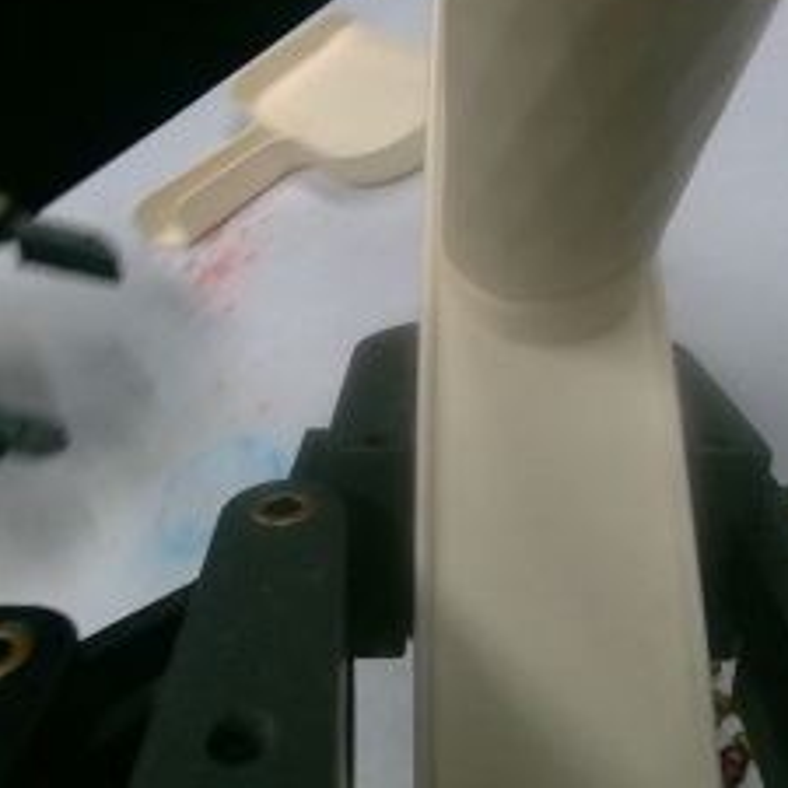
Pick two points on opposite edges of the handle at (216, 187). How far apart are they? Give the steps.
Real size ~ 8.5 cm
Edge pixels: (147, 235), (289, 139)
Apparent size = sqrt((289 - 147)**2 + (235 - 139)**2) = 171 px
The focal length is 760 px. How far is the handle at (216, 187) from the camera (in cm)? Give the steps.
Depth = focal length * real size / apparent size = 760 * 8.5 / 171 = 37.8 cm
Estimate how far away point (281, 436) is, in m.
0.268
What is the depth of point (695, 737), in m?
0.065
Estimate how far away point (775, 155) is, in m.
0.272
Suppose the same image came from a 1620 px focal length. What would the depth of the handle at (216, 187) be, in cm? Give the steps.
Depth = focal length * real size / apparent size = 1620 * 8.5 / 171 = 80.5 cm
